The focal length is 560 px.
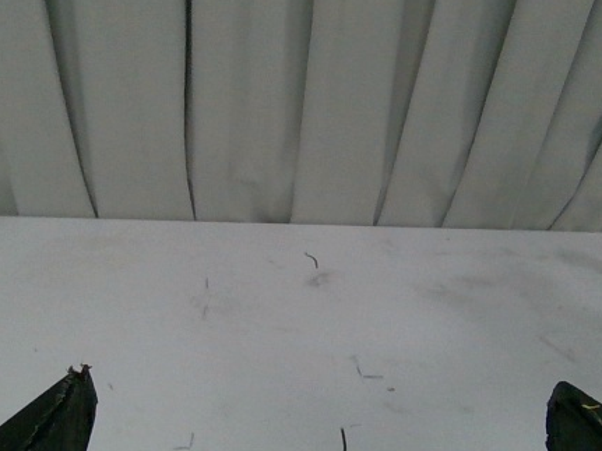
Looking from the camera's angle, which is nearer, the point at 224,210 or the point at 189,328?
the point at 189,328

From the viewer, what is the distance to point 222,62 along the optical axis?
1.879 ft

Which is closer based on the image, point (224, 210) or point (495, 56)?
point (495, 56)

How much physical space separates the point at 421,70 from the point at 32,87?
0.403 meters

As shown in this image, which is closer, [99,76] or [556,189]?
[99,76]

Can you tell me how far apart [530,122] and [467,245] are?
15.7cm

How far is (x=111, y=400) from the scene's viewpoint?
0.423m

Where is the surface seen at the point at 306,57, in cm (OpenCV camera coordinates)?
(0.5, -17.1, 58.2)

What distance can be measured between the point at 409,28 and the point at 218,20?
0.626 ft

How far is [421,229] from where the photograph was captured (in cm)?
72.1

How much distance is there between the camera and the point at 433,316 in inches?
21.95

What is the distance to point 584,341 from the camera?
540mm

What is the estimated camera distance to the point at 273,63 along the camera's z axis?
1.902 feet

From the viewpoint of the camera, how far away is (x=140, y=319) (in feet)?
1.694

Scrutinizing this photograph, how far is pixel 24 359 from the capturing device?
0.455 metres

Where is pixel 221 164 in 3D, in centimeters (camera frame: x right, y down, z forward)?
(-9.2, -7.0, 64.5)

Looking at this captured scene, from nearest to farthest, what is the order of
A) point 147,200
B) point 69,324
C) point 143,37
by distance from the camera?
1. point 69,324
2. point 143,37
3. point 147,200

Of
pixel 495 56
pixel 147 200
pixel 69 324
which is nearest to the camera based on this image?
pixel 69 324

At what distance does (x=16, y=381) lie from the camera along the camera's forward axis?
43.1cm

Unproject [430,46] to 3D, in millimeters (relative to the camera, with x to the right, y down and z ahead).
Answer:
(129, -179, 578)

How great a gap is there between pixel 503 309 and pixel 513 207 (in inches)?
6.90

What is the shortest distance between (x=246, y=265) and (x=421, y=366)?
22.1 cm

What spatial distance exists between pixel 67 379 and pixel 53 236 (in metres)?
0.605
